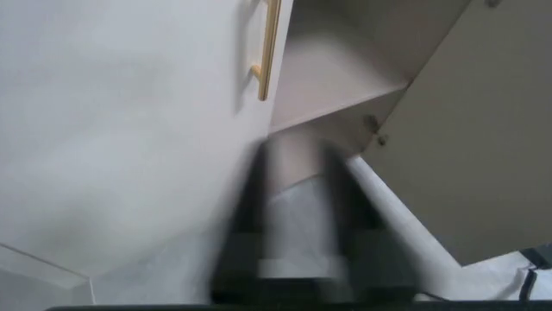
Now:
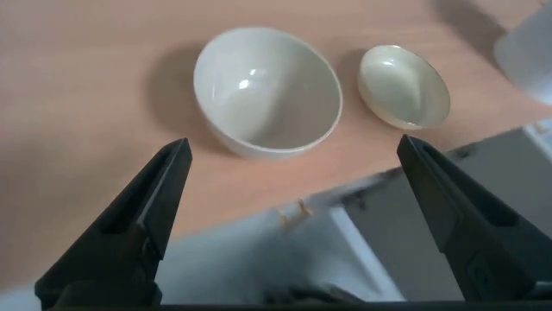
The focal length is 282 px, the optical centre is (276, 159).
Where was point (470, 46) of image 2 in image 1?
out of view
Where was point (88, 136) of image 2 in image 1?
out of view
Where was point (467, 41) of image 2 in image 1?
out of view
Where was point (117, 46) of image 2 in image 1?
out of view
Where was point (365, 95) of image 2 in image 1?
out of view
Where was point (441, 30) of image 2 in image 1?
out of view
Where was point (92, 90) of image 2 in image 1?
out of view
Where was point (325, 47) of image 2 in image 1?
out of view
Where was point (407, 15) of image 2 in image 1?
out of view
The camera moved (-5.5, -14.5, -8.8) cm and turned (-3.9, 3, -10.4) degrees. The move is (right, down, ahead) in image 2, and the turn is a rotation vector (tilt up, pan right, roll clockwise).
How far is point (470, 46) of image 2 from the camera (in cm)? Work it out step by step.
Match in image 1: out of view, so can't triangulate
Depth ~ 53.8 cm
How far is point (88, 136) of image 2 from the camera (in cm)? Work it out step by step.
Match in image 1: out of view, so can't triangulate
Depth ~ 27.0 cm
